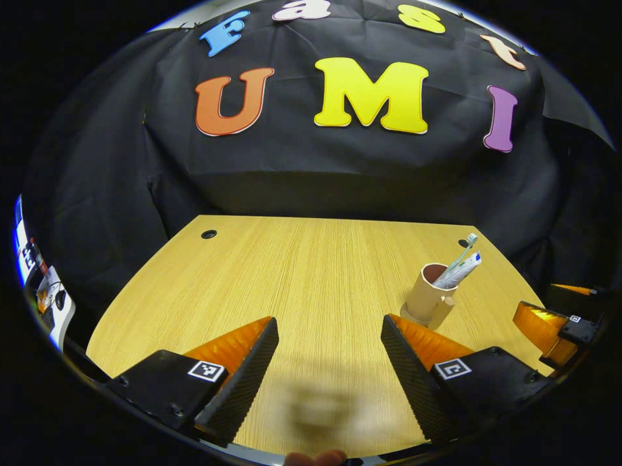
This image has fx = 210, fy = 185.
What's the depth to the point at (396, 235)?
[A] 61 cm [B] 518 cm [C] 124 cm [D] 253 cm
-> [A]
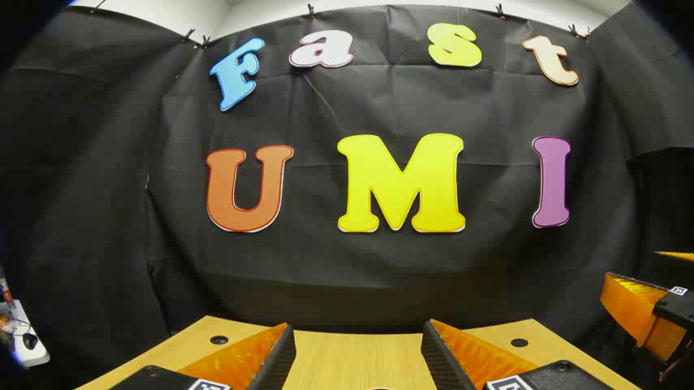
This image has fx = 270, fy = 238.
What's the depth to the point at (201, 272)?
[A] 68 cm [B] 46 cm
-> [A]
